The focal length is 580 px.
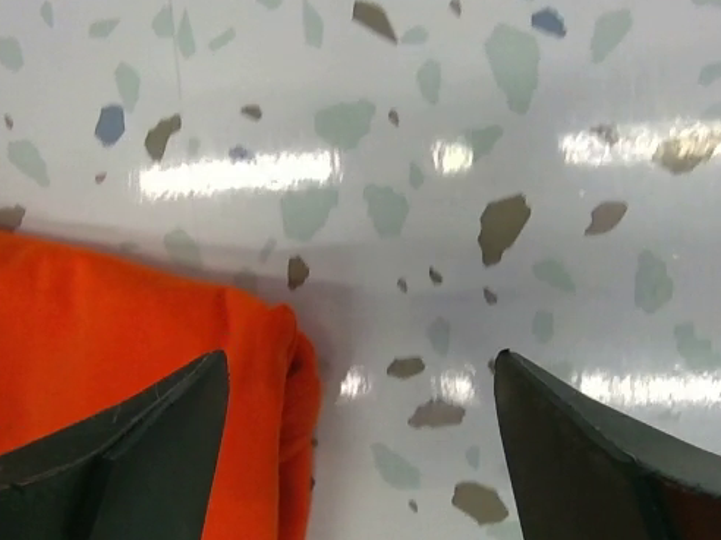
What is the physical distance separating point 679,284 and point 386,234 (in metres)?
0.10

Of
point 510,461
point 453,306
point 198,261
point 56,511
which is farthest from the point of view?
point 198,261

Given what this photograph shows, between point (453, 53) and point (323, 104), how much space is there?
0.05m

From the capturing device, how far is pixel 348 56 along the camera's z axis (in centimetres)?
19.3

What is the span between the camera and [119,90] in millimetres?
215

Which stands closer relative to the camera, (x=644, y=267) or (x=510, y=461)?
(x=510, y=461)

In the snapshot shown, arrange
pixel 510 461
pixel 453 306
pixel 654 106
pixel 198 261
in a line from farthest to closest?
pixel 198 261 > pixel 453 306 > pixel 654 106 > pixel 510 461

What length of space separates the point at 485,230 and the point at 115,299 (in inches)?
5.09

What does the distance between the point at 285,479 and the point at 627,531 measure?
0.496 ft

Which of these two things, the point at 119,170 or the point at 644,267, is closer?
the point at 644,267

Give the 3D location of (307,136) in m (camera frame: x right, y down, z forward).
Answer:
(-0.018, -0.046, 0.201)

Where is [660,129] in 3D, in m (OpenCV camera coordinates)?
(0.091, -0.042, 0.174)

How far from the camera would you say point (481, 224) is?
0.19m

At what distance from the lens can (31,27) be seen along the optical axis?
0.719ft

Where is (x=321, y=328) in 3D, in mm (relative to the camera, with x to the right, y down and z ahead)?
(-14, 22, 212)

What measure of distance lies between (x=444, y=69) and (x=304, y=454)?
141 mm

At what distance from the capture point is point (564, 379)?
0.19 meters

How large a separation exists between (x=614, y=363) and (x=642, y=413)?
0.065 ft

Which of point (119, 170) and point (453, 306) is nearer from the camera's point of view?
point (453, 306)

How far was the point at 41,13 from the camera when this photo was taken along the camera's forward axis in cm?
21.7

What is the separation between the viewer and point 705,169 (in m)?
0.17

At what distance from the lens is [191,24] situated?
204 millimetres

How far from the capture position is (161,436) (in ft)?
0.33
